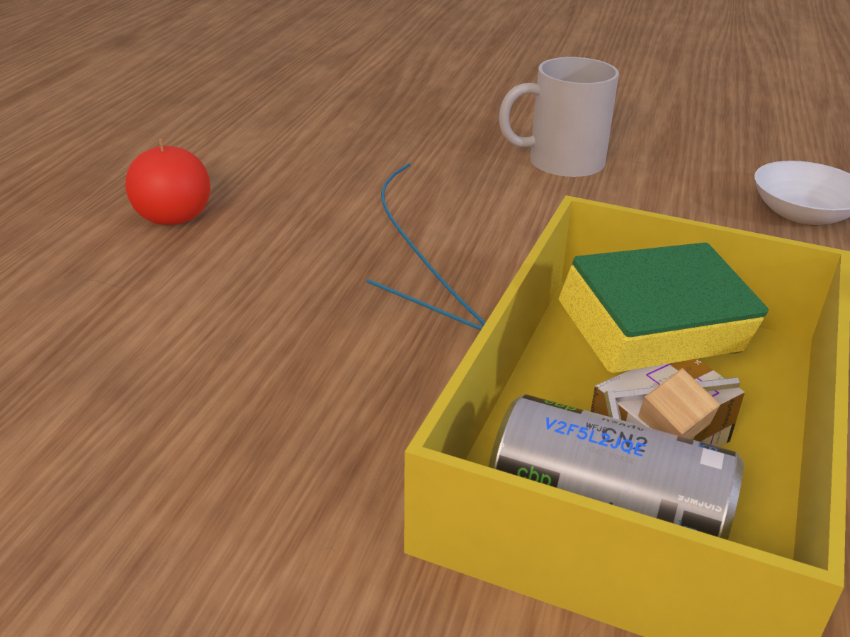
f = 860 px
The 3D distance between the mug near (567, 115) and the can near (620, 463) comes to 465 mm.
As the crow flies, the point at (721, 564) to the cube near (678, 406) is 103 mm.
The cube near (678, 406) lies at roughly 461 mm from the camera.
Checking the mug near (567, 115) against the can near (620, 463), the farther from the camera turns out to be the mug.
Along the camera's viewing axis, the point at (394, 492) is 499 mm out.
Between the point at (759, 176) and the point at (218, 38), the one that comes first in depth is the point at (759, 176).
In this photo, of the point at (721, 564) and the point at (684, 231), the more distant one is the point at (684, 231).
